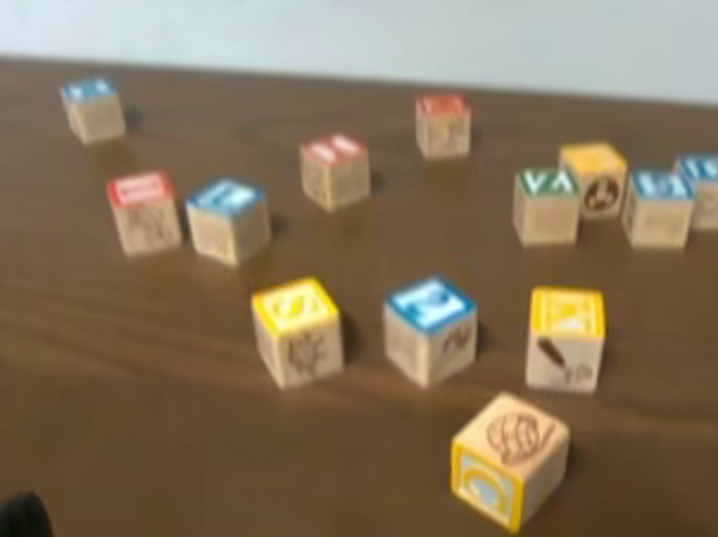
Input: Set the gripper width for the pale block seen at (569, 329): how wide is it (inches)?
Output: 1.2
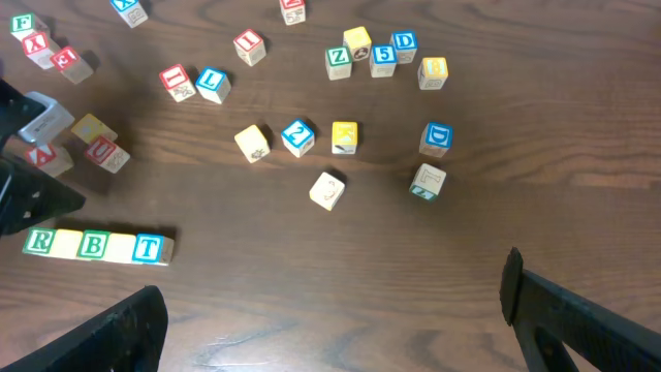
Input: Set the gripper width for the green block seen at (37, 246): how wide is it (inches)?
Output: 1.1
